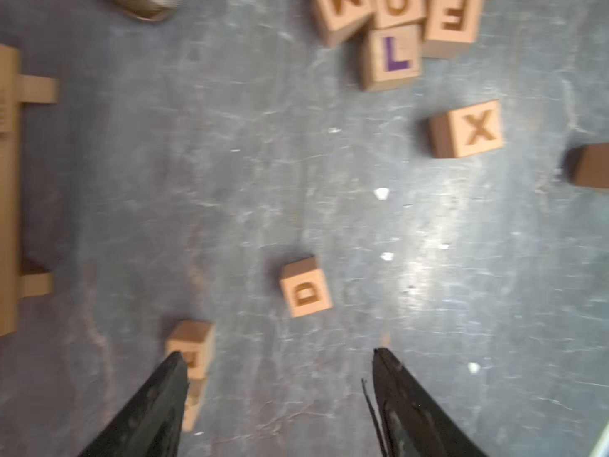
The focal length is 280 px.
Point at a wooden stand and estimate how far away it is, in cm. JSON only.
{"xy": [1, 88], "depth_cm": 18.3}
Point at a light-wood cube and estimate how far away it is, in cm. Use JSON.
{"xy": [455, 3], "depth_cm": 17.6}
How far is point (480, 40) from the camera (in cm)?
20.4
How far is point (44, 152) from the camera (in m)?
0.241
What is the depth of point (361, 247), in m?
0.232
